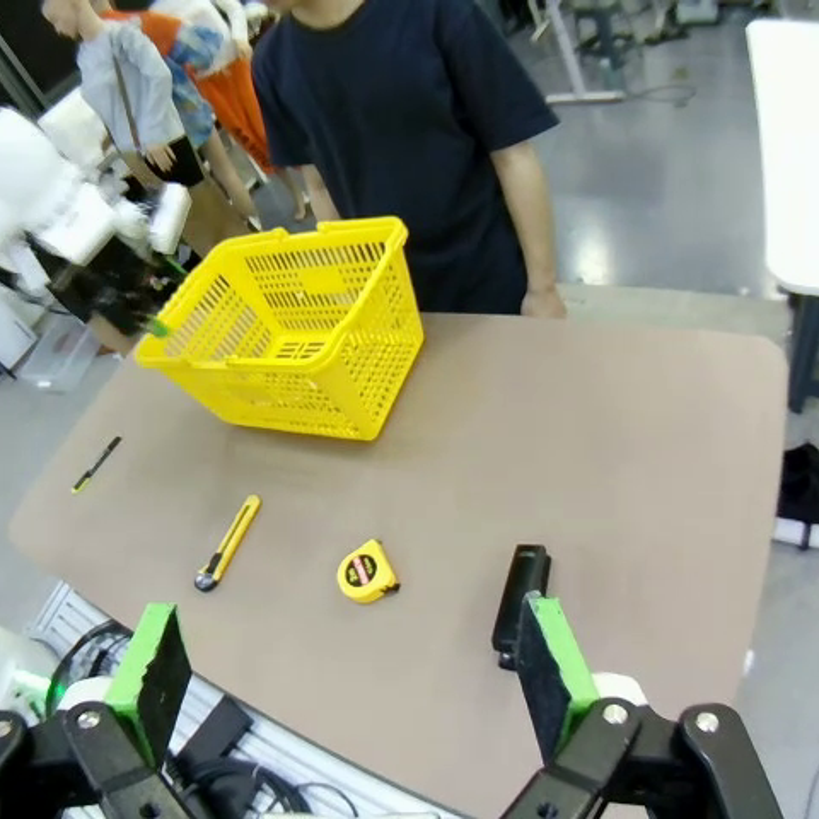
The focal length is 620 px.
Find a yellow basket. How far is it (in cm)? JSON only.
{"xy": [297, 336], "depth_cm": 100.1}
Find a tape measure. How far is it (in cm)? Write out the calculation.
Location: (365, 575)
Endpoints: (340, 587), (388, 562)
Span in the image = √((388 - 340)² + (587 - 562)²) = 54 px
Real span ≈ 6.0 cm
Depth = focal length × real span / span in the image = 620 × 6.0 / 54 = 68.9 cm
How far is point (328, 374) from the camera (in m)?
0.668
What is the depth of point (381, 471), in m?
0.763
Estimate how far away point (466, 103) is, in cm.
79.5
